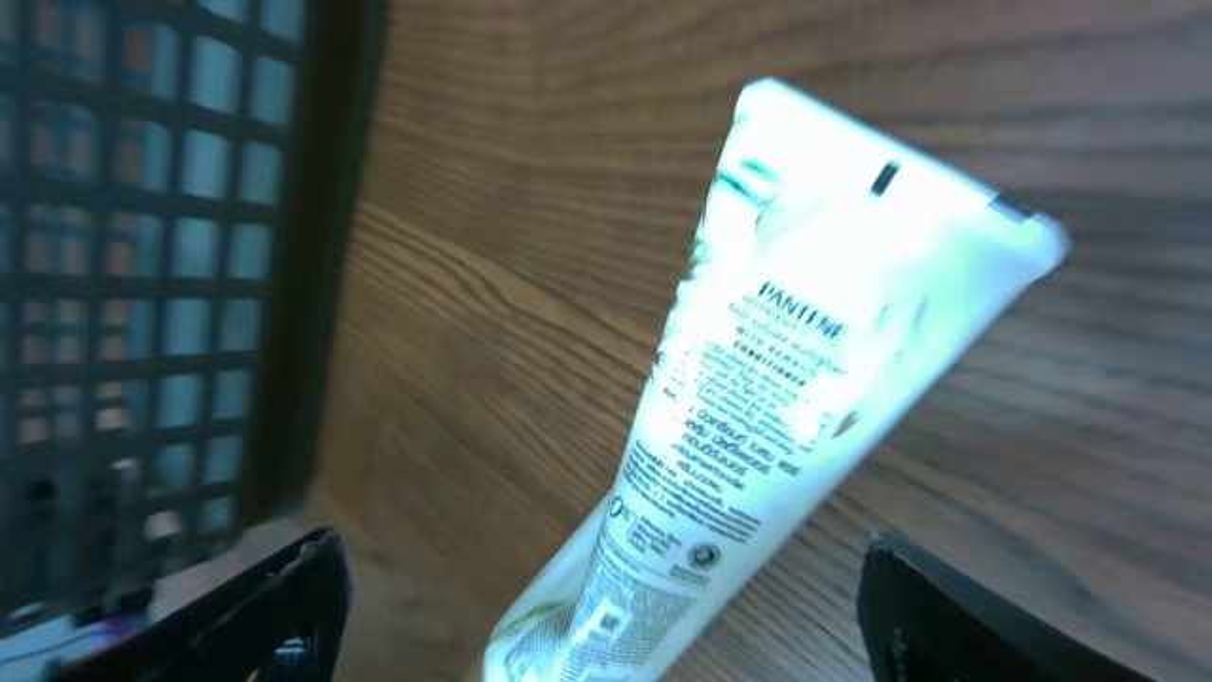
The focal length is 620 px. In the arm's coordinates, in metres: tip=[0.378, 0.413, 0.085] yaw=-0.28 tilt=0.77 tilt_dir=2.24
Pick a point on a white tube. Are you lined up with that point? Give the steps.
White tube: pixel (864, 256)
Going straight down, the gripper lands at: (750, 494)
Offset right in the picture ≈ 0.022 m
Offset up in the picture ≈ 0.052 m
Picture right, in the arm's axes = (cos(yaw), sin(yaw)) = (cos(-0.28), sin(-0.28)) = (0.961, -0.276)
Picture up, in the arm's axes = (-sin(yaw), cos(yaw)) = (0.276, 0.961)
Move = offset right × picture right + offset up × picture up = 0.022 × (0.961, -0.276) + 0.052 × (0.276, 0.961) = (0.035, 0.044) m
Target = tip + move = (0.378, 0.413) + (0.035, 0.044) = (0.413, 0.457) m
Length of the move = √(0.035² + 0.044²) = 0.056 m
Lined up (within 0.02 m)? 0.056 ≥ 0.02, so no
